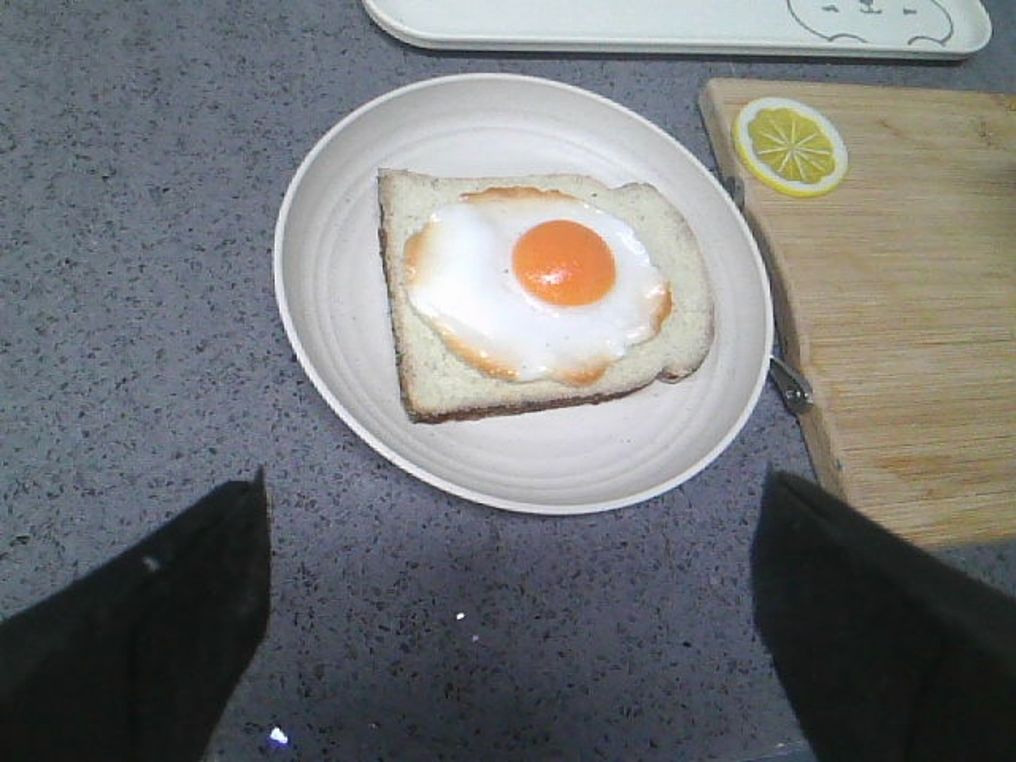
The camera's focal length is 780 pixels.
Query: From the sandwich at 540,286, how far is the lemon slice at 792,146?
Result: 168 millimetres
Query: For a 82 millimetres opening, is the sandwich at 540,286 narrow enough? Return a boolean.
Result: false
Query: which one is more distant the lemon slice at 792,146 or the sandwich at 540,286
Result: the lemon slice
